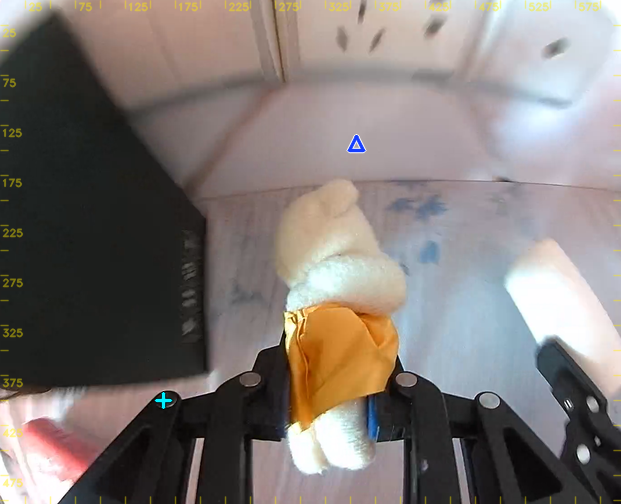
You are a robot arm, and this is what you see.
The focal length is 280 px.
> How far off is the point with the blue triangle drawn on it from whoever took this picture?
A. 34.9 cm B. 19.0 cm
B
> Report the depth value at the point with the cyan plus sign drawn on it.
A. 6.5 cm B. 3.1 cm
A
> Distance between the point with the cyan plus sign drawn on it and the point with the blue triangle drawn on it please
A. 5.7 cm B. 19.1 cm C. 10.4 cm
B
